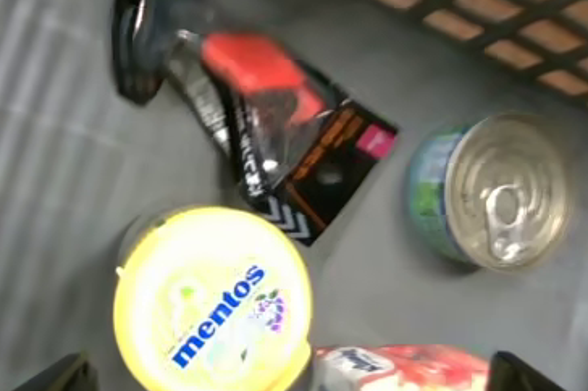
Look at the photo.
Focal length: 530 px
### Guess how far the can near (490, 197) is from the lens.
9.6 inches.

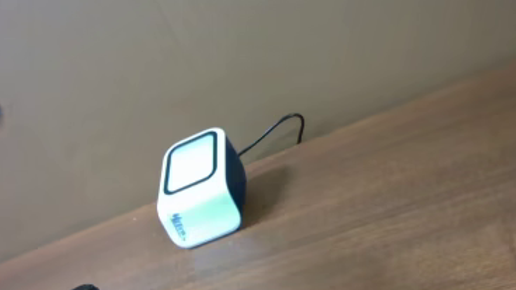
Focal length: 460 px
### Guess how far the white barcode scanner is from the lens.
20.5 inches.

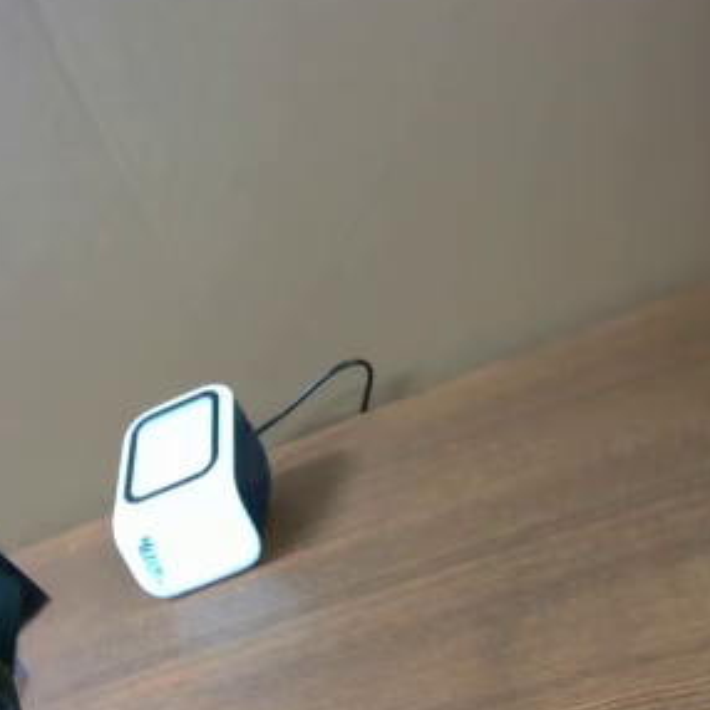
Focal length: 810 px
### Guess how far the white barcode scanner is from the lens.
20.6 inches.

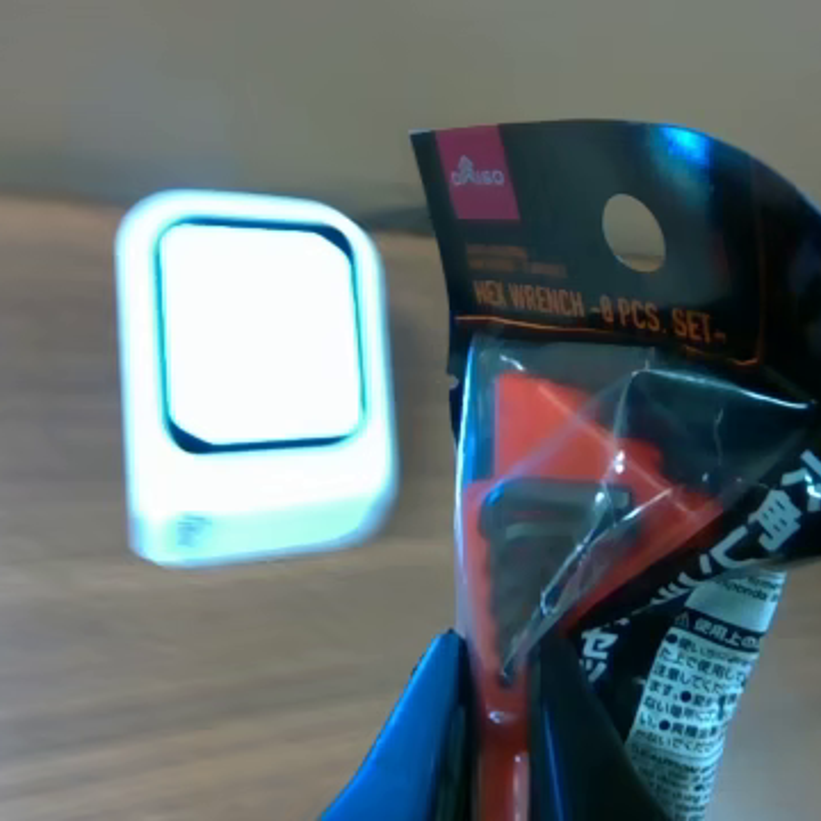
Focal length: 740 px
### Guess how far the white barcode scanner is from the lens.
10.5 inches.

